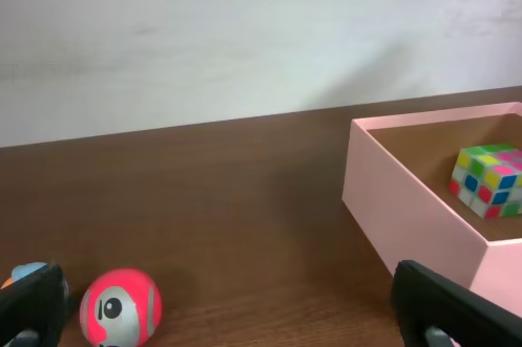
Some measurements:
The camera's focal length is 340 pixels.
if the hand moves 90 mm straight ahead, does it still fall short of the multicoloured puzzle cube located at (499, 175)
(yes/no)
Yes.

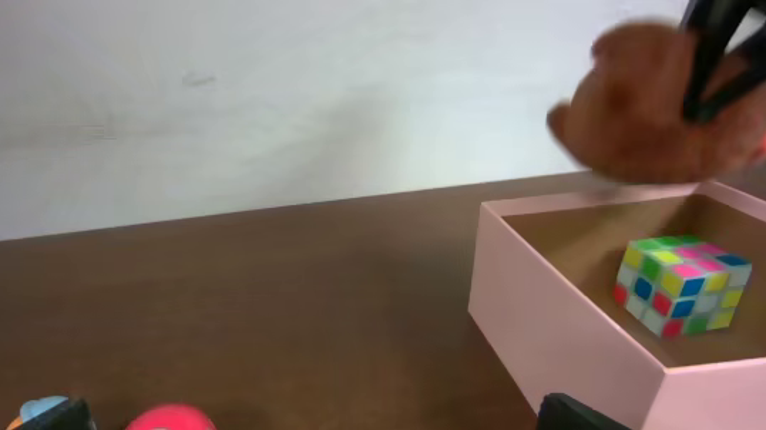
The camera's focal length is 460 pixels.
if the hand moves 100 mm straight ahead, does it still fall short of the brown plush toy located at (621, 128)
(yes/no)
Yes.

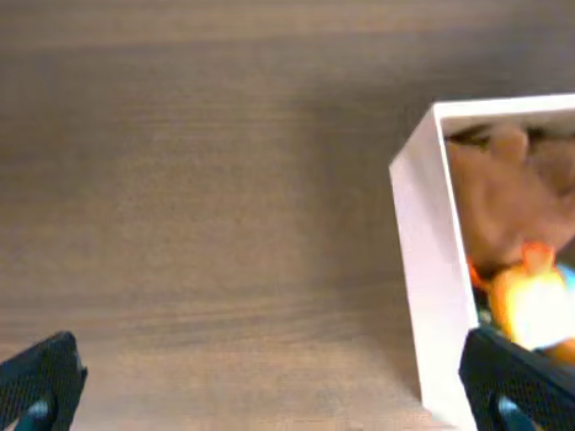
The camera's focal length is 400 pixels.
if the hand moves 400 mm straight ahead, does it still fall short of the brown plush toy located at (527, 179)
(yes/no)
No.

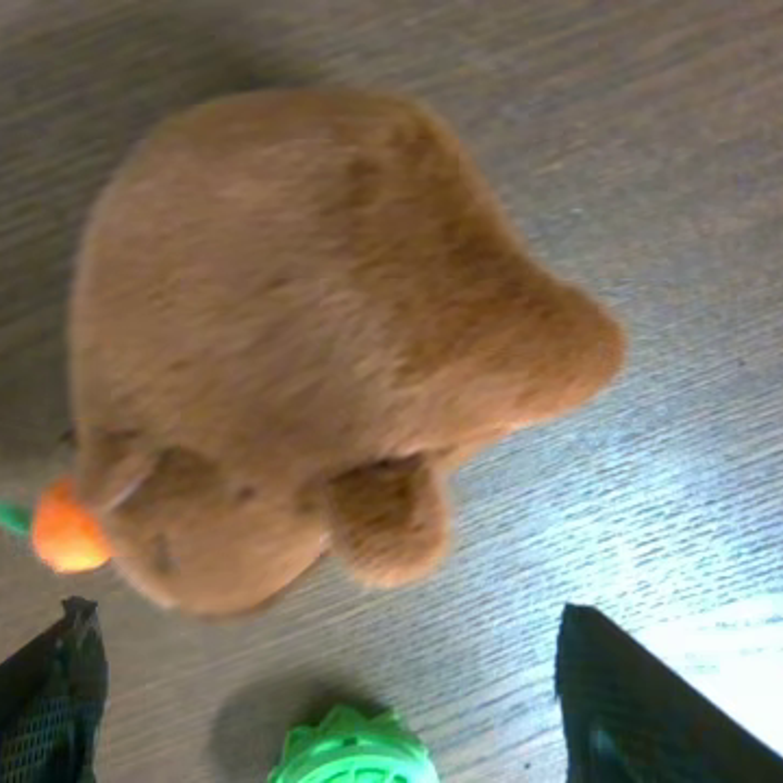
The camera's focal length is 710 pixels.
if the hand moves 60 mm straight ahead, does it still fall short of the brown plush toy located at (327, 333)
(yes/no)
No.

